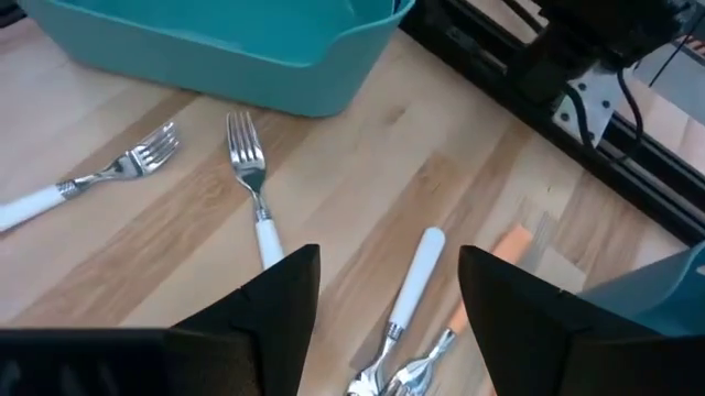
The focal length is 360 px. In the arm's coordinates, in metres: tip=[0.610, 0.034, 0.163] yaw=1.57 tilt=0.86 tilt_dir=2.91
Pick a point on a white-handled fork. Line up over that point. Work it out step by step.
White-handled fork: pixel (248, 163)
Spot straight below the gripper: (313, 324)
Error right in the image ≈ -0.058 m
Error up in the image ≈ 0.115 m
Image right, in the arm's axes = (cos(yaw), sin(yaw)) = (cos(1.57), sin(1.57)) = (0.001, 1.000)
Image up, in the arm's axes = (-sin(yaw), cos(yaw)) = (-1.000, 0.001)
Move = error right × image right + error up × image up = -0.058 × (0.001, 1.000) + 0.115 × (-1.000, 0.001) = (-0.115, -0.058) m
New position = tip + move = (0.610, 0.034) + (-0.115, -0.058) = (0.495, -0.024) m
Length of the move = √((-0.115)² + (-0.058)²) = 0.129 m
Lined up before the move (within 0.02 m)? 0.129 ≥ 0.02, so no
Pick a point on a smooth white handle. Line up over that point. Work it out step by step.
Smooth white handle: pixel (45, 198)
Spot straight below the gripper: (313, 324)
Error right in the image ≈ -0.178 m
Error up in the image ≈ 0.068 m
Image right, in the arm's axes = (cos(yaw), sin(yaw)) = (cos(1.57), sin(1.57)) = (0.001, 1.000)
Image up, in the arm's axes = (-sin(yaw), cos(yaw)) = (-1.000, 0.001)
Move = error right × image right + error up × image up = -0.178 × (0.001, 1.000) + 0.068 × (-1.000, 0.001) = (-0.068, -0.178) m
New position = tip + move = (0.610, 0.034) + (-0.068, -0.178) = (0.542, -0.144) m
Length of the move = √((-0.068)² + (-0.178)²) = 0.191 m
Lined up before the move (within 0.02 m)? 0.191 ≥ 0.02, so no
